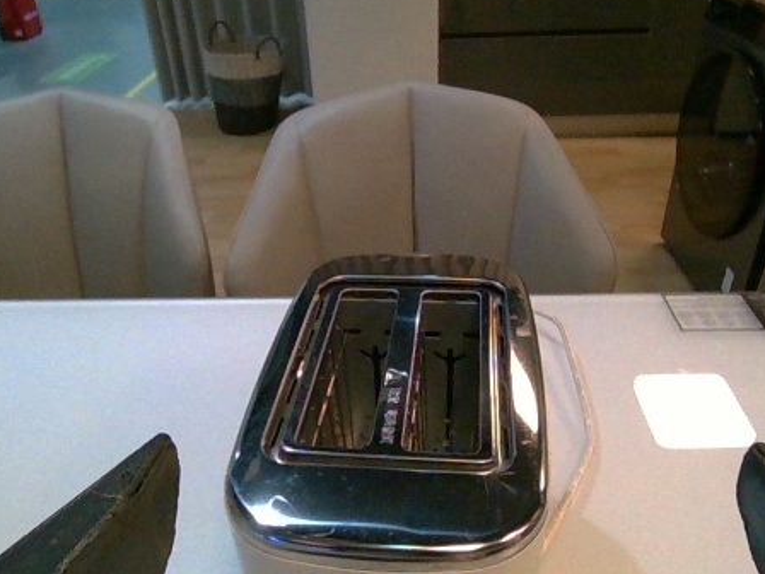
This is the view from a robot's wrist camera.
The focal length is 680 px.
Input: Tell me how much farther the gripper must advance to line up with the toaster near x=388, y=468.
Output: Around 15.6 cm.
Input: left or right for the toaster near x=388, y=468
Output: Left.
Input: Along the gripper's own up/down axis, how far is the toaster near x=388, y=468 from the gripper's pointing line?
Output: 14.8 cm down.
